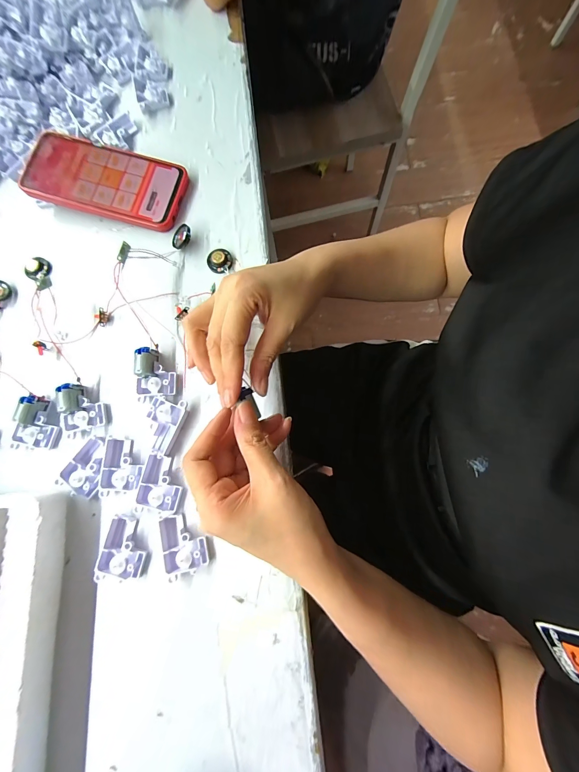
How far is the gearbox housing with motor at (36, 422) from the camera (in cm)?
27.9
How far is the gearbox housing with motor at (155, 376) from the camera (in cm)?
28.1
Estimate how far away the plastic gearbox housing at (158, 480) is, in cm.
26.4
